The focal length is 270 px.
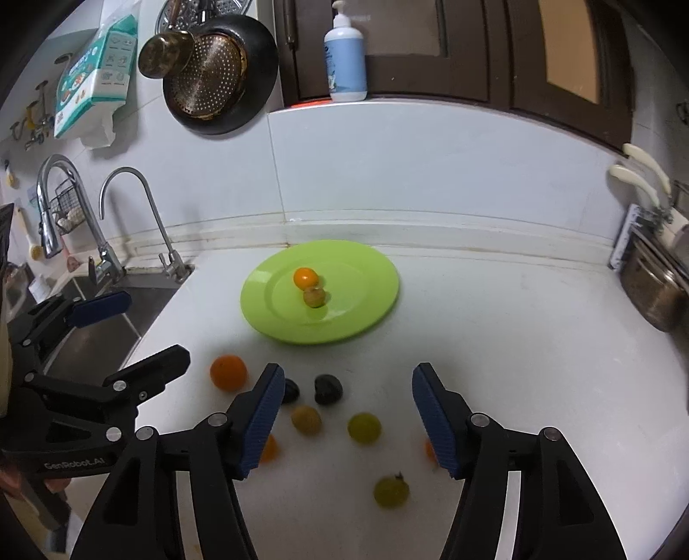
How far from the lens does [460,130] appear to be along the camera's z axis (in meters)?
0.314

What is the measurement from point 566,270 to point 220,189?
2.209 ft

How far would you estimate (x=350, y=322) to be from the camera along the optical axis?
0.305 meters

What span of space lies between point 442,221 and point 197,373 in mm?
429

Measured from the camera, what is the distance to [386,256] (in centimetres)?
42.9

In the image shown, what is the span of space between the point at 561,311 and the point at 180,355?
17.70 inches

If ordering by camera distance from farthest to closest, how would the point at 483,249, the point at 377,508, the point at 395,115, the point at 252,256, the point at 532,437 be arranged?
the point at 252,256 > the point at 483,249 > the point at 395,115 > the point at 377,508 > the point at 532,437

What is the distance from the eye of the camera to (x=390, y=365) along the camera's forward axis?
274 millimetres

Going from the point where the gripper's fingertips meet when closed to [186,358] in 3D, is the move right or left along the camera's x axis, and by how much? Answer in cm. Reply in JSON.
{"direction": "left", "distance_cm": 8.7}

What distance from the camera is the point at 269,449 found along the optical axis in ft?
0.629

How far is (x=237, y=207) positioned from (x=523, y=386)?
0.530 meters

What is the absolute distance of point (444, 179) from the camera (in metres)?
0.373

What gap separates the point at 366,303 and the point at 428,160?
0.242m

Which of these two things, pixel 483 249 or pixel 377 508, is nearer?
pixel 377 508

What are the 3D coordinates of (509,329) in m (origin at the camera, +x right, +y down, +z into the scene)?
(0.207, 0.042, 0.294)

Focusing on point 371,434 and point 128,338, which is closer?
point 371,434

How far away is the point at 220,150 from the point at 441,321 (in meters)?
0.449

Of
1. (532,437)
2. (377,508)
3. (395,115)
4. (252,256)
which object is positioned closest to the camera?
(532,437)

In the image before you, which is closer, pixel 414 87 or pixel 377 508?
pixel 377 508

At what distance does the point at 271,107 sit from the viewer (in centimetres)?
33.6

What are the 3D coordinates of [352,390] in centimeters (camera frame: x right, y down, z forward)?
(0.5, 9.4, 25.4)

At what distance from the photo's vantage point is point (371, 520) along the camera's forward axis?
15.5 centimetres

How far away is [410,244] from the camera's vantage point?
0.444 metres

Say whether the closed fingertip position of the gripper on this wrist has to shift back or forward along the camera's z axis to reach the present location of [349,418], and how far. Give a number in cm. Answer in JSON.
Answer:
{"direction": "forward", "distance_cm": 10.2}

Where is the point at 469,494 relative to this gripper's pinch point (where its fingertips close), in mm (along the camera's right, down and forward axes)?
(28, 11, -84)

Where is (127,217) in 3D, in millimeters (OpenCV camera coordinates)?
(-570, -203, 486)

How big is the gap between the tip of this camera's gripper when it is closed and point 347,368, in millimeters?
150
